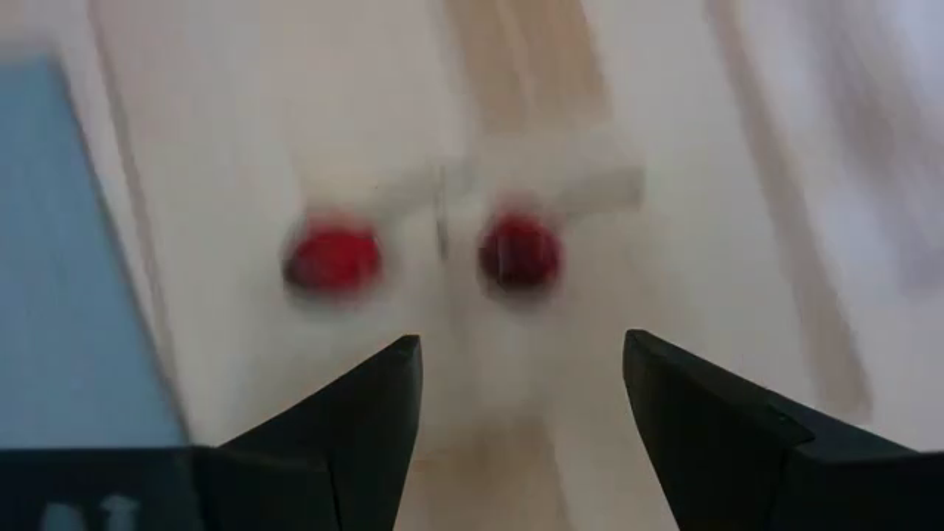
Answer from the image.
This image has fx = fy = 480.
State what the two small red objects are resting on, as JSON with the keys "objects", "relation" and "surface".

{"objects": "two small red objects", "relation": "on", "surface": "light wooden surface"}

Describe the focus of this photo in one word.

Blurry

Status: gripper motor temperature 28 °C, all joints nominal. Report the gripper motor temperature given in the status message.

The gripper motor temperature is 28 °C.

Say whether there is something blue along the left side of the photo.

Yes, there is.

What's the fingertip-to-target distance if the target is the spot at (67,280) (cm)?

11.5

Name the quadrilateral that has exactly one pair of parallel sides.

A quadrilateral with exactly one pair of parallel sides is called a trapezoid, or a trapezium in British English.

